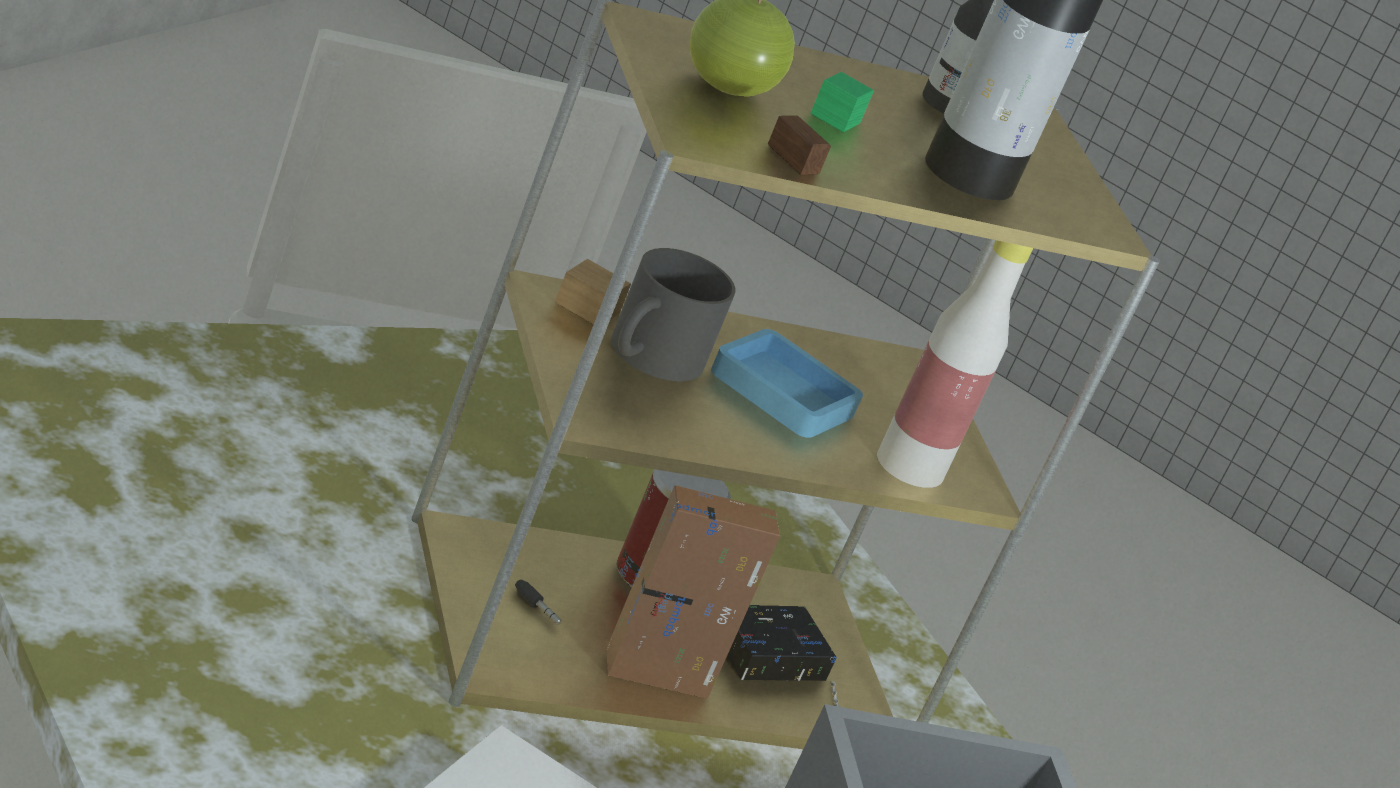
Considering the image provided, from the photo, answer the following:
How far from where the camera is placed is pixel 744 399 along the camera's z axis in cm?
226.6

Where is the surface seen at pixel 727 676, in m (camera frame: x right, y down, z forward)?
(0.024, 0.250, 2.388)

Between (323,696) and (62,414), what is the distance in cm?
39.8

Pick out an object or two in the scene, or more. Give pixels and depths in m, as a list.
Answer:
- box [692, 592]: 2.286 m
- block [799, 145]: 2.032 m

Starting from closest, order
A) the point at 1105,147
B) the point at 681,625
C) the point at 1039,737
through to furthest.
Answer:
the point at 681,625, the point at 1039,737, the point at 1105,147

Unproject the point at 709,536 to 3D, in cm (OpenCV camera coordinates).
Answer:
(0.8, 11.9, 225.6)

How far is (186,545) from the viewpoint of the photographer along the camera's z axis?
90.42 inches

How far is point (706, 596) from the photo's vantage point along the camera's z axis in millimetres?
2289

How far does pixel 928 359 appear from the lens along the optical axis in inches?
86.74

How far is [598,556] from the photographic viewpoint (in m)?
2.475

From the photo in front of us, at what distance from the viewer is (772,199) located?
510.1 centimetres

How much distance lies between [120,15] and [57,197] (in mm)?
601

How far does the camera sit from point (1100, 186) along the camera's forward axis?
2.221 m

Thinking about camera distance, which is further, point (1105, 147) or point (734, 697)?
point (1105, 147)

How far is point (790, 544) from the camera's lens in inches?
103.57

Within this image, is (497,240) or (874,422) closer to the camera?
(874,422)

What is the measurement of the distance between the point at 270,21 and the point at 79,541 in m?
3.016

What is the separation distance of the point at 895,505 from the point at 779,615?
0.261m
